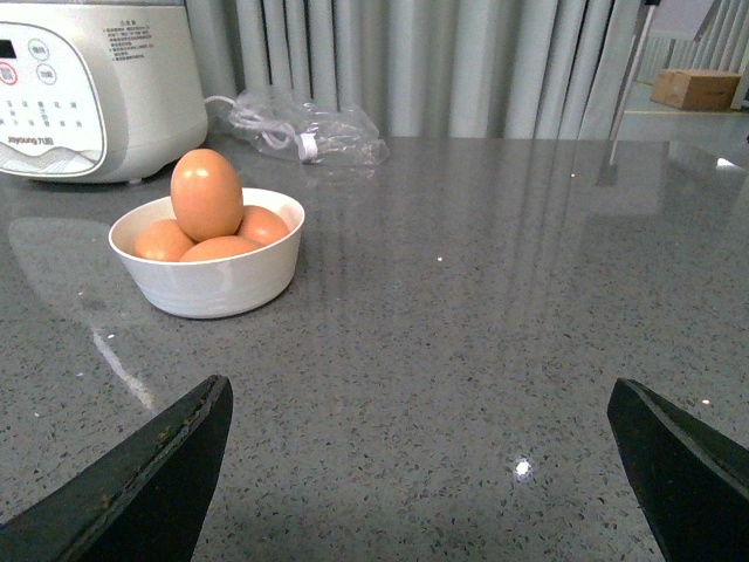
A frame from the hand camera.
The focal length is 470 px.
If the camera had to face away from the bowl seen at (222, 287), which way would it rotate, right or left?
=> right
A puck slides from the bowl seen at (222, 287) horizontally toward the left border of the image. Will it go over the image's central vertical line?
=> no
